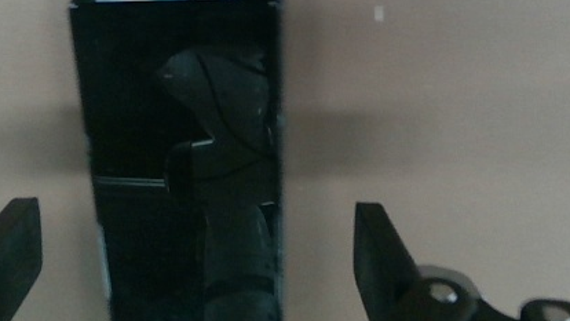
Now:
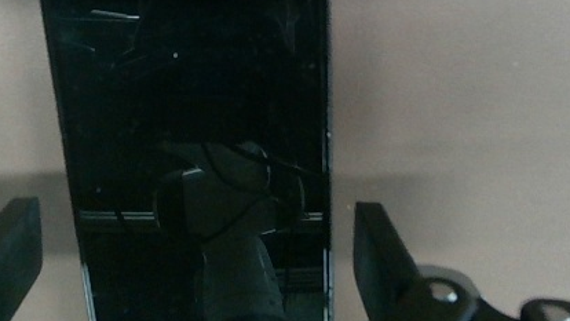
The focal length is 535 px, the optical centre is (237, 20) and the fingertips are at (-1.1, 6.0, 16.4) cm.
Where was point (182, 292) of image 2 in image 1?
[186, 250]
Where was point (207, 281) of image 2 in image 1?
[208, 243]
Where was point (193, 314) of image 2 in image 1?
[195, 271]
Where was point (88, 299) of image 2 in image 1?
[102, 251]
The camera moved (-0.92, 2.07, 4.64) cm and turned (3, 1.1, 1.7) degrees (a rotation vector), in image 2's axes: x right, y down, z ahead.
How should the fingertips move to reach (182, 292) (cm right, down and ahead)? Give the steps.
Same point in image 1: (186, 250)
Lens distortion: small
With the camera's turn undone = (186, 250) rotated by (-3, -1.1, -1.7) degrees = (182, 286)
Parallax in y = 286 - 292 = -6 px, too small to triangulate
Depth by eye ≈ 14.5 cm
Right of the camera = (x - centre x) × depth / focal length = (182 - 237) × 14.5 / 535 = -1.5 cm
Down from the camera = (y - centre y) × depth / focal length = (292 - 20) × 14.5 / 535 = 7.4 cm
Offset = (right, down, depth) - fingertips = (-1.5, 7.4, 14.5) - (-1.1, 6.0, 16.4) = (-0.4, 1.4, -1.9) cm
Between the fingers? maybe
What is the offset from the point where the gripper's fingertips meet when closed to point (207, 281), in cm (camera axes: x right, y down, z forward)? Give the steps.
Same point in image 1: (208, 243)
Lens distortion: small
With the camera's turn undone = (208, 243) rotated by (-3, -1.1, -1.7) degrees = (204, 278)
Parallax in x = 204 - 207 = -3 px, too small to triangulate
Depth by eye ≈ 14.4 cm
Right of the camera = (x - centre x) × depth / focal length = (207 - 237) × 14.4 / 535 = -0.8 cm
Down from the camera = (y - centre y) × depth / focal length = (281 - 20) × 14.4 / 535 = 7.0 cm
Offset = (right, down, depth) - fingertips = (-0.8, 7.0, 14.4) - (-1.1, 6.0, 16.4) = (0.3, 1.0, -2.0) cm
Between the fingers? yes
